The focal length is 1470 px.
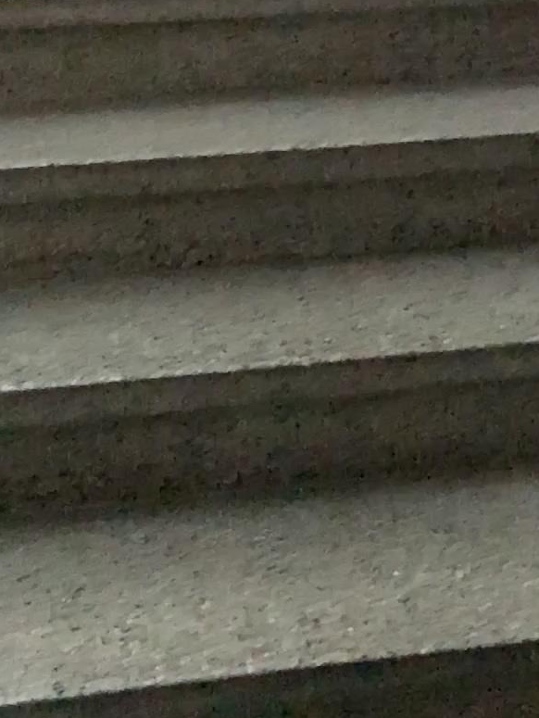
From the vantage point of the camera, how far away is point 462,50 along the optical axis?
6.73 feet

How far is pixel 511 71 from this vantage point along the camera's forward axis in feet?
6.81

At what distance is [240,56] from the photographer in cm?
203

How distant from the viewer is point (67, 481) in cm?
160

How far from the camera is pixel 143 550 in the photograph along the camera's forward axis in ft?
5.01

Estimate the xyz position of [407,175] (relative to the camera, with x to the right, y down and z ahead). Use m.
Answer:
(0.17, -0.23, 1.83)

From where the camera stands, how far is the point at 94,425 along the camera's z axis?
1.57 meters

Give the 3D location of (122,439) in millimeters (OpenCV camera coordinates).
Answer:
(-156, 84, 1587)

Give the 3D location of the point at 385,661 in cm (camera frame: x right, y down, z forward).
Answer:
(11, 27, 136)

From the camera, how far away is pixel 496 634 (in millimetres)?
1371

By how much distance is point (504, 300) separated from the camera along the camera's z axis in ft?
5.57

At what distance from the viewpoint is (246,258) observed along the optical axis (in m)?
1.83
